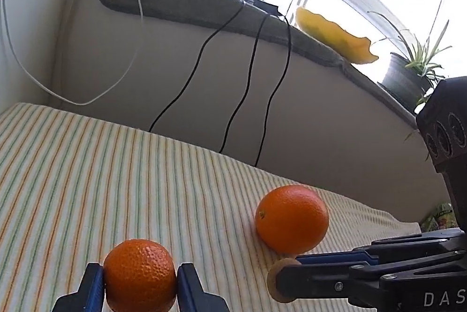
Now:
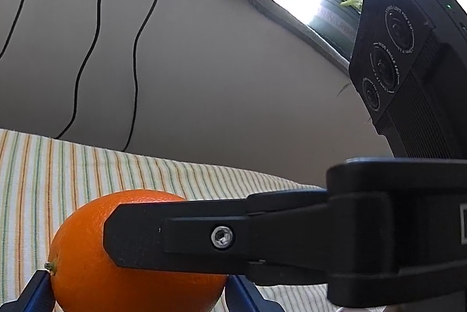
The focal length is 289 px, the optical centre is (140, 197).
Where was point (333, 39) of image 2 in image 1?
[400, 95]
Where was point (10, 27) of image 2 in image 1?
[187, 76]
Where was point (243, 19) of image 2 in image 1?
[338, 84]
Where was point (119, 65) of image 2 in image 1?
[257, 114]
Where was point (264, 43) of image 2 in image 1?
[351, 103]
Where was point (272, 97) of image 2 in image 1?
[355, 143]
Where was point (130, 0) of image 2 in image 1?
[269, 68]
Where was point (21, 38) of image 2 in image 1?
[195, 85]
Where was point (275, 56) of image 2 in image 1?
[358, 112]
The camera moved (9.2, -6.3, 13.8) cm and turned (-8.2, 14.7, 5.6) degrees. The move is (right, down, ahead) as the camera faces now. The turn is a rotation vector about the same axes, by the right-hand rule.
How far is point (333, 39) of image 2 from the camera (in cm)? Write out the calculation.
In image 1: (400, 95)
Lens distortion: too large to triangulate
Depth ≈ 40.0 cm
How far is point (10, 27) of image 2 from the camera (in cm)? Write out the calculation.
In image 1: (187, 76)
Lens distortion: too large to triangulate
Depth ≈ 25.8 cm
